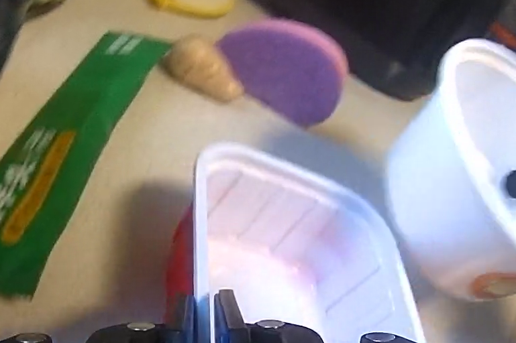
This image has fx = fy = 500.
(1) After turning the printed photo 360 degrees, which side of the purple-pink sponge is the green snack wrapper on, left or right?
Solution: Left.
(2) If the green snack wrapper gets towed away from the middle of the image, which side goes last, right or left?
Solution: Right.
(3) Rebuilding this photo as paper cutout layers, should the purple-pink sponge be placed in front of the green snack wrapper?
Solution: No.
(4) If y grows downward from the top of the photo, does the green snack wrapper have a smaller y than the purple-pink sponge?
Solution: No.
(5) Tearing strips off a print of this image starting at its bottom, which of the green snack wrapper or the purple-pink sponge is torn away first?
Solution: The green snack wrapper.
